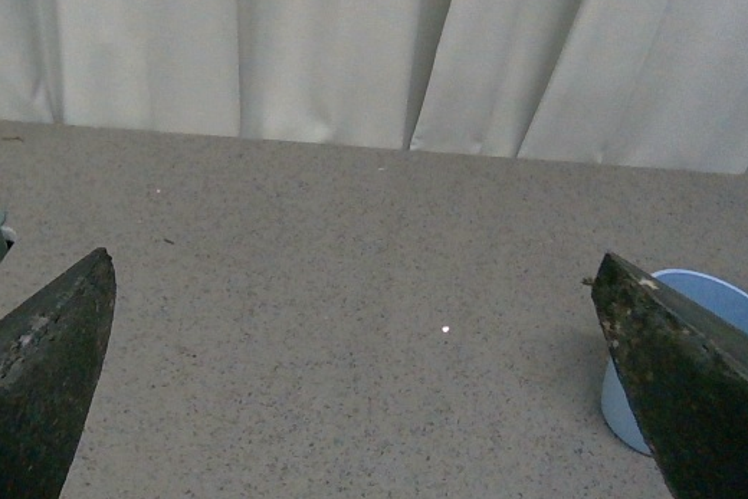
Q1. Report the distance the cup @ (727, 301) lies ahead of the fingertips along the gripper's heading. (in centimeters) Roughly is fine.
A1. 21

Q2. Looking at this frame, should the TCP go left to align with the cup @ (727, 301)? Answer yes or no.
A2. No.

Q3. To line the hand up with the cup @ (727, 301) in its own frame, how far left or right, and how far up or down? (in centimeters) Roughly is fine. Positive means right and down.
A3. [28, 20]

